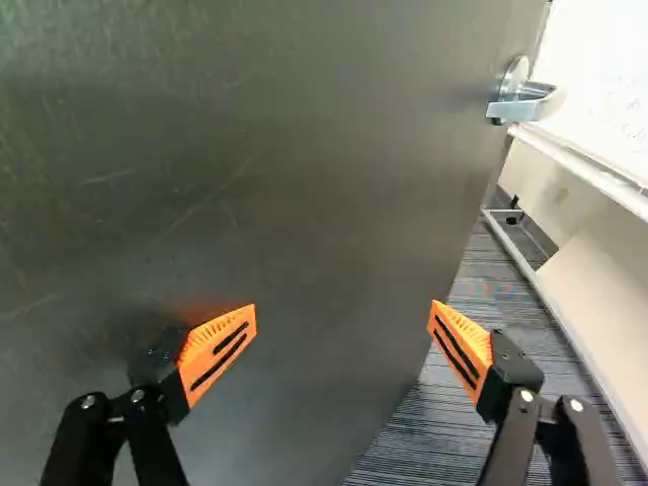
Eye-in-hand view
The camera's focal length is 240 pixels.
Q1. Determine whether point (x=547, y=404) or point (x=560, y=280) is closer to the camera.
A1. Point (x=547, y=404).

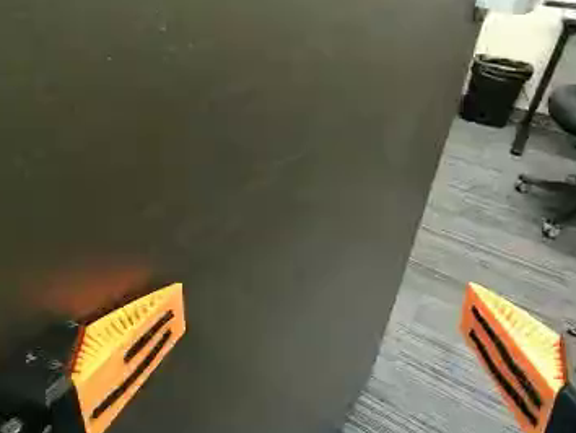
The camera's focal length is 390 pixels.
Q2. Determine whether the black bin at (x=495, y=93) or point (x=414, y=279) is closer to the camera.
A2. Point (x=414, y=279).

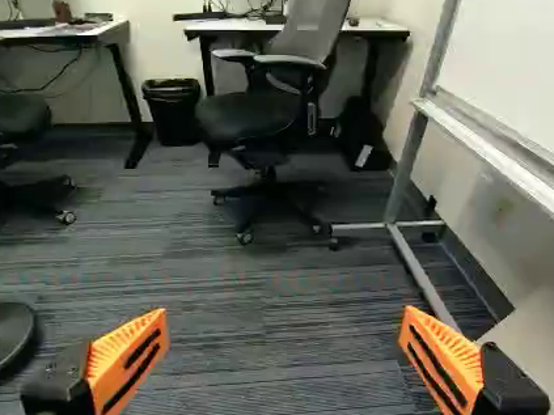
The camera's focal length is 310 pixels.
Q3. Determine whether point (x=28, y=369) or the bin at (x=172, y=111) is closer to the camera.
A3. Point (x=28, y=369).

